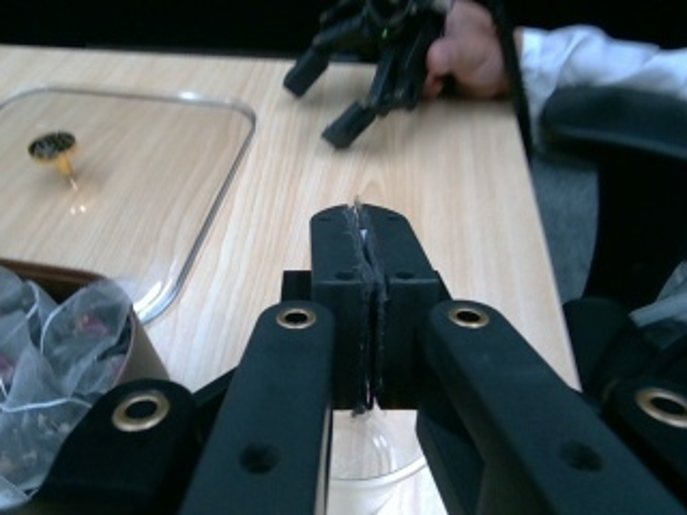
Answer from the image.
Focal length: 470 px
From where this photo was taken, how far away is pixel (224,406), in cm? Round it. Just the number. 6
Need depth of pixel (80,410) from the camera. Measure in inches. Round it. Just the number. 7
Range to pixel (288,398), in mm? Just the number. 60
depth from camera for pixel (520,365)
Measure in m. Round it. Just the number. 0.07
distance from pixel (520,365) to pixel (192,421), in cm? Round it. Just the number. 5
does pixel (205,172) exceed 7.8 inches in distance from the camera Yes
